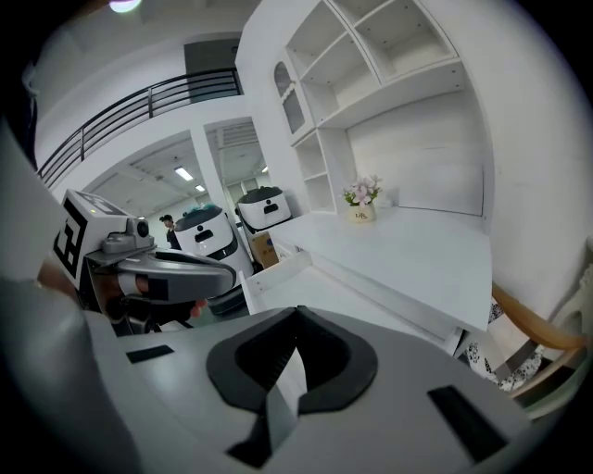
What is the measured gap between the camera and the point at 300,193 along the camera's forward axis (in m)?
1.552

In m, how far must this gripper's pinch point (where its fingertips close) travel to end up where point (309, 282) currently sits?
0.427

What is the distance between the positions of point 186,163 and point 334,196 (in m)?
4.023

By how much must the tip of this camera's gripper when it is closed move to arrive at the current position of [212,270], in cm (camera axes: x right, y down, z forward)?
(-6.9, -2.3, 0.7)

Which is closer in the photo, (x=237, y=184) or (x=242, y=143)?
(x=242, y=143)

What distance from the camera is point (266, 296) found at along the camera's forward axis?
1.650 ft

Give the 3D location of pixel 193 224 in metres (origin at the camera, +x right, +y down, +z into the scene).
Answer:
(-0.915, -0.117, 1.070)

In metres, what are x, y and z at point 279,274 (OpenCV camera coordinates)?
(-0.070, 0.149, 0.551)

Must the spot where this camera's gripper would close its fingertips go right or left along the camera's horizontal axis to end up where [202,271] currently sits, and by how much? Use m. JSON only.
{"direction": "left", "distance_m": 0.074}

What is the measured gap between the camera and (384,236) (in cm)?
41.9

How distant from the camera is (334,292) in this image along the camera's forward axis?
436 mm

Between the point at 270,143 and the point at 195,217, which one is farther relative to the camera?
the point at 270,143

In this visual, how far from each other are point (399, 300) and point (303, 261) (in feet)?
1.282

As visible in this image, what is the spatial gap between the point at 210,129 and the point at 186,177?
213.0 centimetres

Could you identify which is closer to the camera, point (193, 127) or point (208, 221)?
point (208, 221)

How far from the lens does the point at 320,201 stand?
3.413 feet

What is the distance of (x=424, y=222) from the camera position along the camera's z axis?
1.345 ft

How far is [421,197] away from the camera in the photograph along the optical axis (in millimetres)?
519

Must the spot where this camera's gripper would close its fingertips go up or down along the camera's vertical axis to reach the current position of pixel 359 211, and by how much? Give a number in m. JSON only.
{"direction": "up", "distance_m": 0.163}

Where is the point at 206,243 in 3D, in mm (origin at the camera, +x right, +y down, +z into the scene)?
(-827, 57, 1148)

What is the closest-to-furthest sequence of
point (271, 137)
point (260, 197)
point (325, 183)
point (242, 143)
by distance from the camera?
point (325, 183) → point (260, 197) → point (271, 137) → point (242, 143)

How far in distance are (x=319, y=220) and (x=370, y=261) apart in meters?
0.483

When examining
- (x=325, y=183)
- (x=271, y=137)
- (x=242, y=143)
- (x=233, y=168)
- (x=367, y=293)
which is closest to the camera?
(x=367, y=293)

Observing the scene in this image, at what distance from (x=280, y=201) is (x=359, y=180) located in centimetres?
112.5

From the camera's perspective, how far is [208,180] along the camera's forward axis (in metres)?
1.767

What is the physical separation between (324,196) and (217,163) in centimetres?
363.7

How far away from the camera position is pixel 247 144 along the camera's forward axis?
3.025 m
